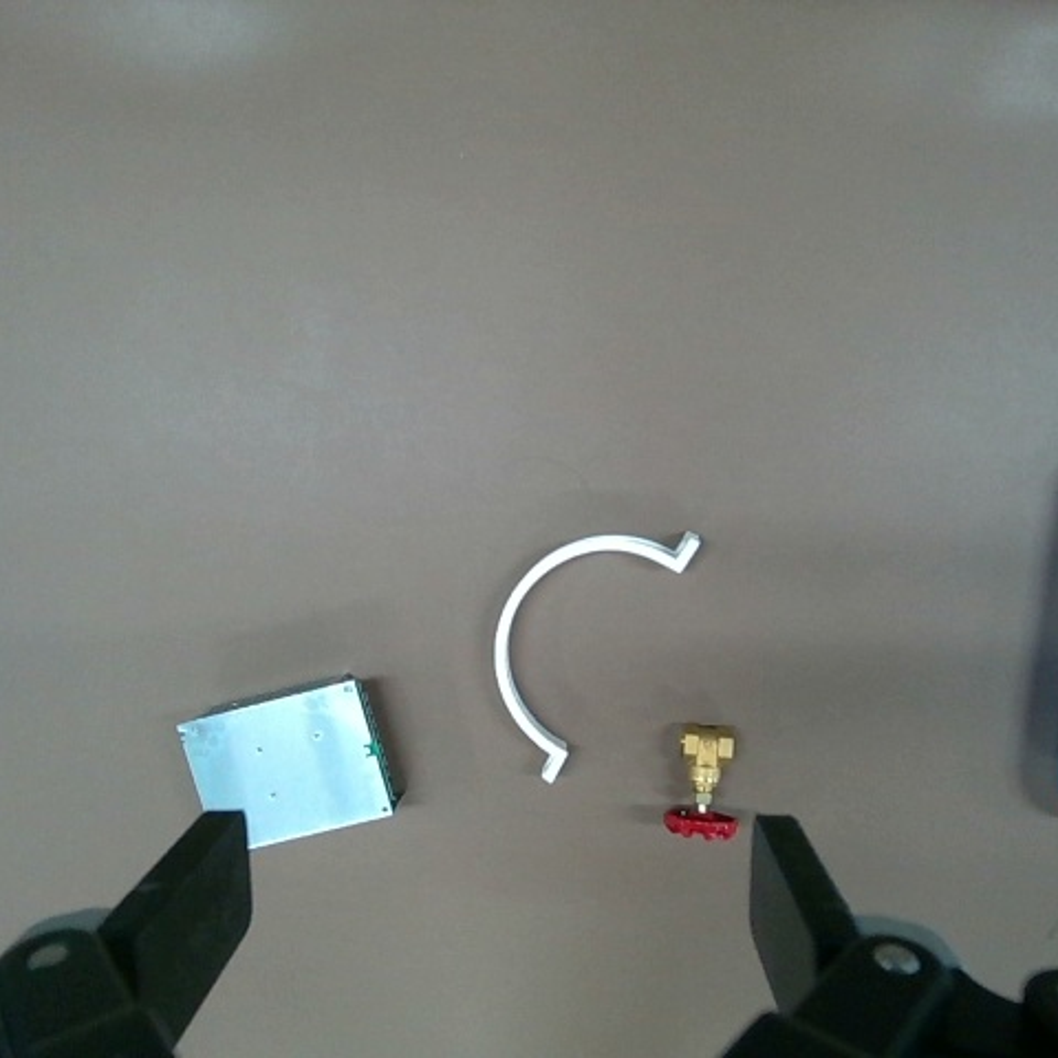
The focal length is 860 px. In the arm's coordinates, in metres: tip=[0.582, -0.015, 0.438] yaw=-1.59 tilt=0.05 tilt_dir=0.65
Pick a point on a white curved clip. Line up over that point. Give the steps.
White curved clip: pixel (675, 560)
Going straight down, the gripper lands at: (559, 594)
Gap right in the image ≈ 0.080 m
Gap up in the image ≈ 0.025 m
Image right, in the arm's axes = (cos(yaw), sin(yaw)) = (cos(-1.59), sin(-1.59)) = (-0.019, -1.000)
Image up, in the arm's axes = (-sin(yaw), cos(yaw)) = (1.000, -0.019)
Move = gap right × image right + gap up × image up = 0.080 × (-0.019, -1.000) + 0.025 × (1.000, -0.019) = (0.023, -0.080) m
Goal = tip + move = (0.582, -0.015) + (0.023, -0.080) = (0.605, -0.095) m
Length of the move = √(0.023² + (-0.080)²) = 0.083 m
Lined up before the move (within 0.02 m)? 0.083 ≥ 0.02, so no
